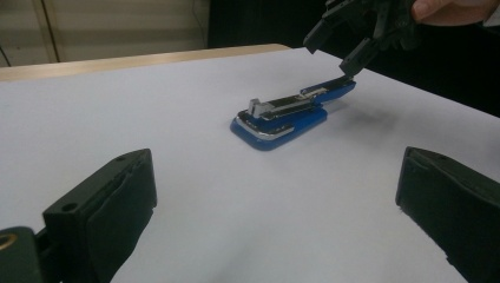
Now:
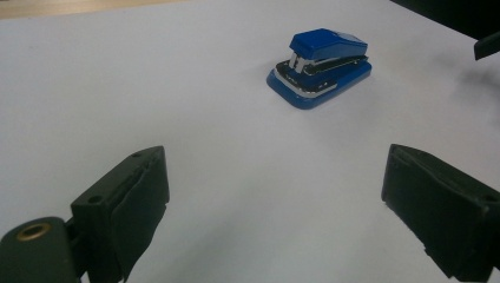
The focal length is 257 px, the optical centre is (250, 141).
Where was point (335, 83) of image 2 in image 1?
[292, 126]
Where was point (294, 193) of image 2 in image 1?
[253, 227]
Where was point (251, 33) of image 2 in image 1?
[218, 89]
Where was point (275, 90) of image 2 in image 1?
[237, 135]
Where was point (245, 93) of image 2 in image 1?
[210, 139]
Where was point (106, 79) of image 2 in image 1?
[77, 131]
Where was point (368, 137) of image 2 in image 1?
[326, 172]
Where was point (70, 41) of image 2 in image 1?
[45, 100]
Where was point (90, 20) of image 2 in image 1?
[68, 82]
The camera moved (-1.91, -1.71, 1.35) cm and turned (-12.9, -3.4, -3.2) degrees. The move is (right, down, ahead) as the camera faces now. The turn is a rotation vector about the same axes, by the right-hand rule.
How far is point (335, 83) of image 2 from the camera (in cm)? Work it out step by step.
In image 1: (292, 126)
Lens distortion: small
Corrected for the turn = (292, 126) rotated by (12.9, 3.4, 3.2) degrees = (312, 69)
Disparity in x = 312 - 335 = -23 px
Pixels from centre = 312 - 250 = 62 px
Depth = (focal length · move right - pixels from centre · move ahead) / disparity = (257 · (-1.91) - 62 · 1.35) / (-23) = (-490.87 - 83.7) / (-23) = -574.57 / (-23) = 25.0 cm
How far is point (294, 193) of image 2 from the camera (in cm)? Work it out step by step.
In image 1: (253, 227)
Lens distortion: small
Corrected for the turn = (253, 227) rotated by (12.9, 3.4, 3.2) degrees = (265, 167)
Disparity in x = 265 - 294 = -29 px
Pixels from centre = 265 - 250 = 15 px
Depth = (focal length · move right - pixels from centre · move ahead) / disparity = (257 · (-1.91) - 15 · 1.35) / (-29) = (-490.87 - 20.25) / (-29) = -511.12 / (-29) = 17.6 cm
